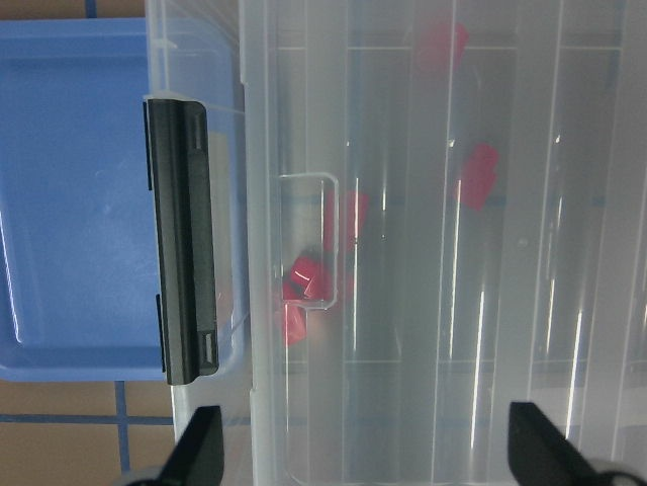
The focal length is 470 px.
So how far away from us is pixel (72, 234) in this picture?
45.7 centimeters
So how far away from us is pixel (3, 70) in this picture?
42.9 centimeters
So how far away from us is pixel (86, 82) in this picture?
43.2 centimeters
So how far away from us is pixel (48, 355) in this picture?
47.5 centimeters
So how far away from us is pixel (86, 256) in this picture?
46.2 centimeters
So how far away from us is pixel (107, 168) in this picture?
44.6 centimeters
